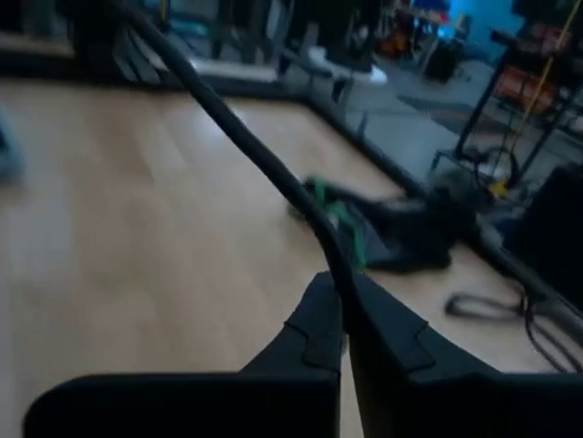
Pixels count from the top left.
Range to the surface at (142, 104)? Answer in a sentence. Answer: The range from the camera to the surface at (142, 104) is 22.8 inches.
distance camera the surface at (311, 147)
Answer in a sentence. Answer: The surface at (311, 147) appears at a camera distance of 24.5 inches.
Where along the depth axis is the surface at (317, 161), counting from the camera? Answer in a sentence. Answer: The distance between the lens and the surface at (317, 161) is 23.3 inches.
